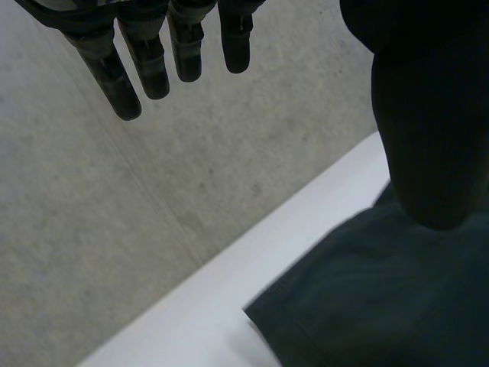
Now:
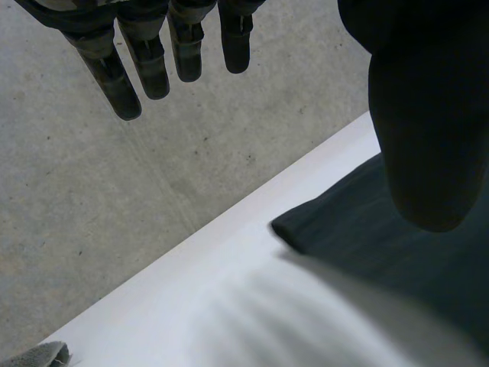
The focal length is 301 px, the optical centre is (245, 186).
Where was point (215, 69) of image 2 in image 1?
[219, 102]
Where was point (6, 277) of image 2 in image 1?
[12, 322]
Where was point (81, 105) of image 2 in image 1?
[88, 144]
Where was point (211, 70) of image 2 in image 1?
[214, 103]
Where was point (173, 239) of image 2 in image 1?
[181, 274]
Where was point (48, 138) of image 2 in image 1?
[55, 178]
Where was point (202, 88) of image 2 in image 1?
[207, 121]
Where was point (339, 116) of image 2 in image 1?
[343, 141]
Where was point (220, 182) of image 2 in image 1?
[227, 213]
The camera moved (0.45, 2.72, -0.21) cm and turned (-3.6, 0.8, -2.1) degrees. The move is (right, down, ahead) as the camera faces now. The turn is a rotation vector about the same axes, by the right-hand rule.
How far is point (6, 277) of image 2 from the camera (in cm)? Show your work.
In image 1: (12, 322)
Lens distortion: small
With the camera's turn undone = (12, 322) rotated by (3.6, -0.8, 2.1) degrees = (7, 293)
Parallax in y = 293 − 277 = 16 px
Pixels from centre = 293 − 186 = 107 px
Depth = (focal length × move down − pixels from centre × move ahead) / parallax = (301 × 2.72 − 107 × (-0.21)) / 16 = (818.72 − (-22.47)) / 16 = 841.19 / 16 = 52.6 cm
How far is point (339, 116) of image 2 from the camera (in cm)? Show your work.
In image 1: (343, 141)
Lens distortion: small
With the camera's turn undone = (343, 141) rotated by (3.6, -0.8, 2.1) degrees = (341, 125)
Parallax in y = 125 − 116 = 9 px, too small to triangulate
Depth by eye ≈ 86.5 cm
